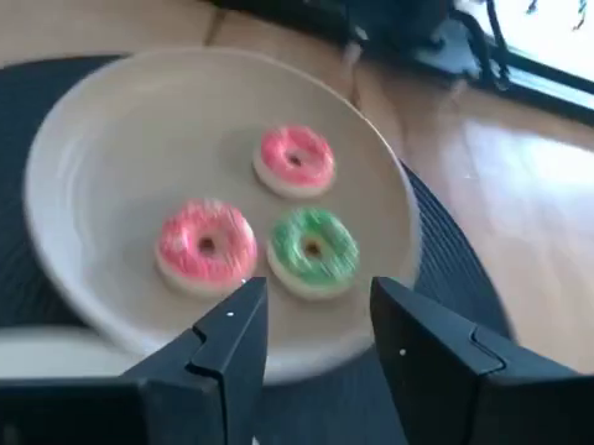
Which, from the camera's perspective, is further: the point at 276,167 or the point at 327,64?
the point at 327,64

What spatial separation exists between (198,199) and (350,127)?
10.7 cm

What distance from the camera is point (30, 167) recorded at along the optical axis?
166 mm

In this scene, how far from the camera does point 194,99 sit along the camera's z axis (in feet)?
0.775

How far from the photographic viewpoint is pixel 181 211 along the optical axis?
18.9 cm

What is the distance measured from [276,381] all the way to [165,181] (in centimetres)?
11.5

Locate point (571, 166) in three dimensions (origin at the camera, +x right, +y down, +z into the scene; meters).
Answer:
(0.250, -0.052, 0.371)

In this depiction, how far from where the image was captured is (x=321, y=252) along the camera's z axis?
204mm

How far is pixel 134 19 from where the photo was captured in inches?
10.93

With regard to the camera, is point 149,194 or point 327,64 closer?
point 149,194

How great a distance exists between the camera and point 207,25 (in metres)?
0.301

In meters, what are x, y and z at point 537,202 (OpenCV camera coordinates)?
(0.193, -0.016, 0.326)

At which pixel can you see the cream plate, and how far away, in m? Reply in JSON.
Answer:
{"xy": [71, 197], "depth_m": 0.175}

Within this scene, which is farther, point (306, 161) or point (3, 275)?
point (306, 161)

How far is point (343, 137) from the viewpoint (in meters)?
0.255

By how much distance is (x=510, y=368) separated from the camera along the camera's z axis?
6.0cm

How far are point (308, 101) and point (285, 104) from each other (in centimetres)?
1.5
